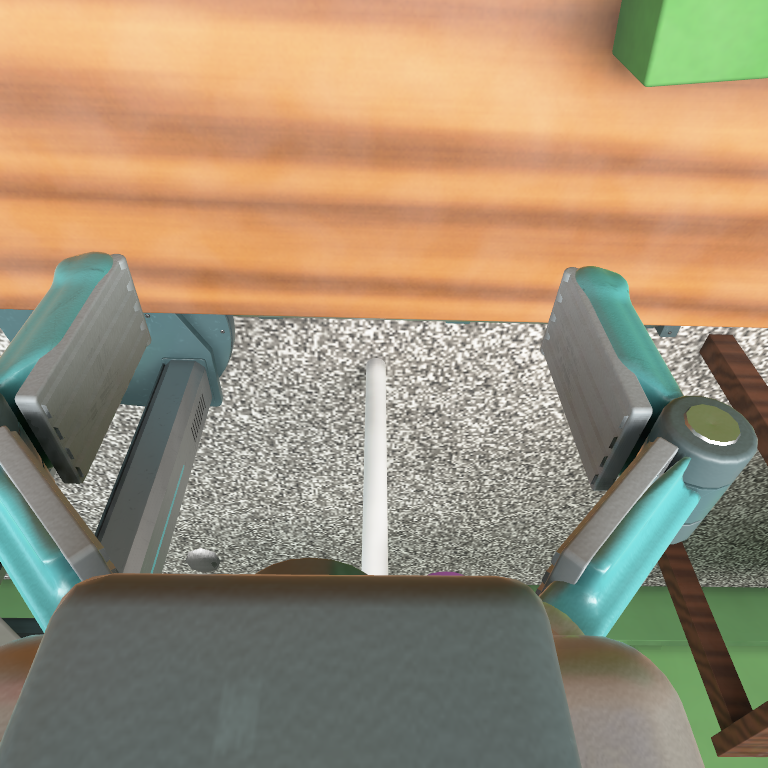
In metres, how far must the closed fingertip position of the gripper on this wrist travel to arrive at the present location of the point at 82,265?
0.056

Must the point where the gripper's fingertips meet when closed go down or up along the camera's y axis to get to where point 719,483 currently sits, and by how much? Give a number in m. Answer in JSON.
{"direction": "down", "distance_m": 0.035}

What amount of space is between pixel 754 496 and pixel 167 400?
187.9 cm

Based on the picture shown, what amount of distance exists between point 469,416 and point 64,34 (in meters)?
1.432

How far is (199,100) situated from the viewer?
0.971 ft

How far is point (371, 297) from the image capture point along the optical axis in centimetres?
38.4

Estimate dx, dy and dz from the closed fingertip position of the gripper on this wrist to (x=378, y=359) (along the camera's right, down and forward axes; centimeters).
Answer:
(-0.6, -4.3, 133.0)

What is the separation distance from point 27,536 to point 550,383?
1542mm

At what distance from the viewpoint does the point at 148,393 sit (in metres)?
1.190

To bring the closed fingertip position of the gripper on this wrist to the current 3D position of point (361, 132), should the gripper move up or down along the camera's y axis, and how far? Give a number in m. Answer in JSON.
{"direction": "up", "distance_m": 0.116}

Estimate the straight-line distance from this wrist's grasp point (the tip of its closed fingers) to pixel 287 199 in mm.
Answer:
223

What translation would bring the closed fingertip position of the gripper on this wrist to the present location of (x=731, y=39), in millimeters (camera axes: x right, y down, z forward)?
(150, -121, 99)

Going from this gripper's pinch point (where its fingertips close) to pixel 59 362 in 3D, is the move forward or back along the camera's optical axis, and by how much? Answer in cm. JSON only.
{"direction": "back", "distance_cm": 3.5}

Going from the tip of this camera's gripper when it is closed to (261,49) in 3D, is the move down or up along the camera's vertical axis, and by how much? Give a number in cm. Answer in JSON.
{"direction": "up", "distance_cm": 14.4}

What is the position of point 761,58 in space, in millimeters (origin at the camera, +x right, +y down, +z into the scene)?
(157, -135, 239)

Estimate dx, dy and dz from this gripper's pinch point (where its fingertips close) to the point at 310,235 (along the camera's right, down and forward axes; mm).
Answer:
(-37, -72, 216)

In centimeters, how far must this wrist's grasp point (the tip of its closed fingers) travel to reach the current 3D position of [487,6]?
21.3

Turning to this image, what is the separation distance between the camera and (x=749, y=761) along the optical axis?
77.48 inches

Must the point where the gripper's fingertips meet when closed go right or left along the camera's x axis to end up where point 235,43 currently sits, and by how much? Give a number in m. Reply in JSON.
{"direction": "left", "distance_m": 0.064}

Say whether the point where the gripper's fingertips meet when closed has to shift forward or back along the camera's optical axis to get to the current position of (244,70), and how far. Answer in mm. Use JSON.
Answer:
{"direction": "forward", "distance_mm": 151}
